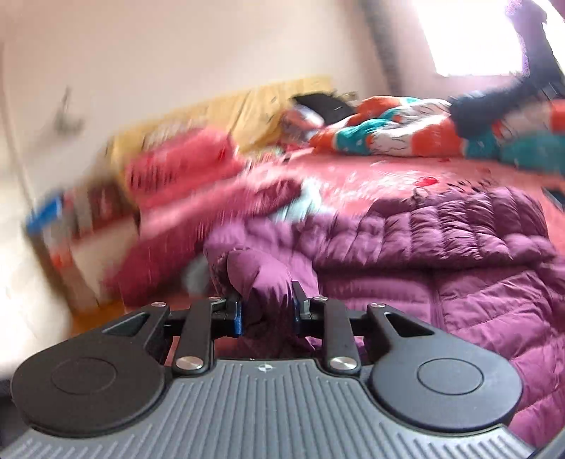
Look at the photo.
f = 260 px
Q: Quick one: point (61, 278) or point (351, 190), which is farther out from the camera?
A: point (61, 278)
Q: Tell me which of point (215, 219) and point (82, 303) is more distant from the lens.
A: point (82, 303)
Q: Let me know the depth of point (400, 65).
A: about 1.90 m
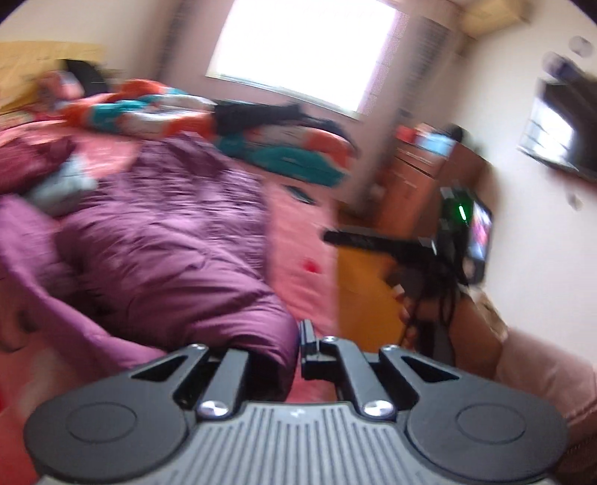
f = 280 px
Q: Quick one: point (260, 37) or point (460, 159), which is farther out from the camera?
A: point (260, 37)
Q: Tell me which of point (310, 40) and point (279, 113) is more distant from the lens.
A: point (310, 40)
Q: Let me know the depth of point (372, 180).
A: about 2.28 m
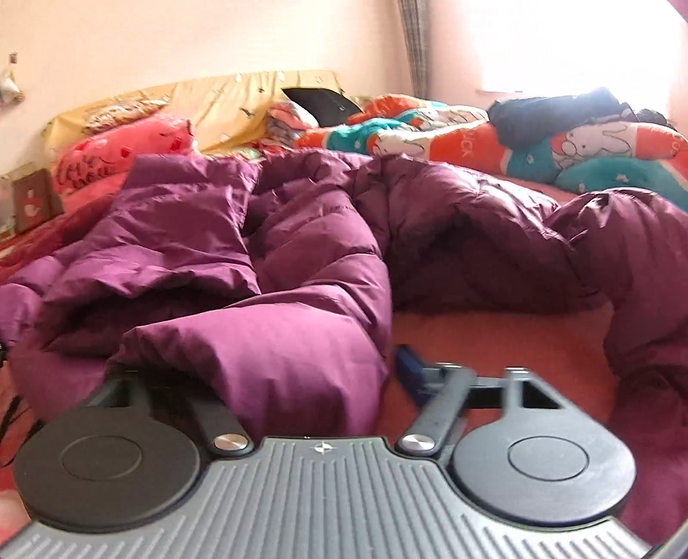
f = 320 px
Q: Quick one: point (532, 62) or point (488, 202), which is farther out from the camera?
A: point (532, 62)
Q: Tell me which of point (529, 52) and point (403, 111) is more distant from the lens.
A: point (529, 52)
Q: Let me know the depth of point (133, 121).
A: about 0.94 m
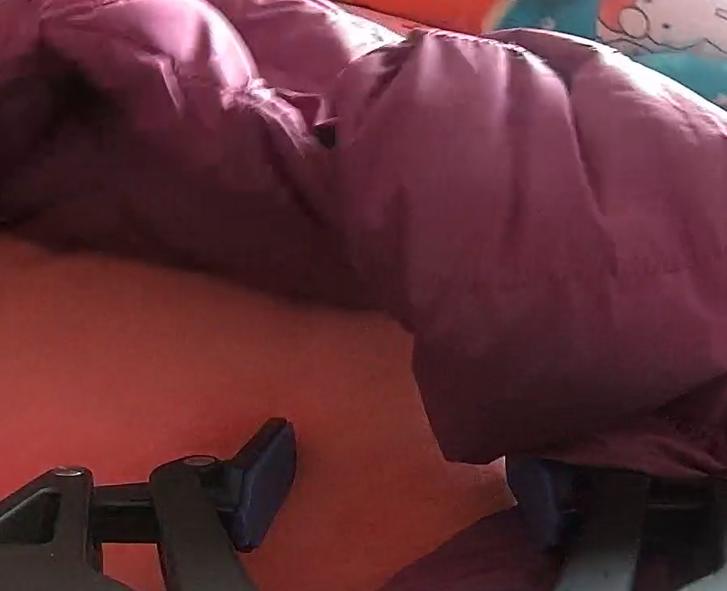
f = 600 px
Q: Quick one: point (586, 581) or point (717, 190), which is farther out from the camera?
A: point (717, 190)
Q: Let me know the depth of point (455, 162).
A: about 0.10 m
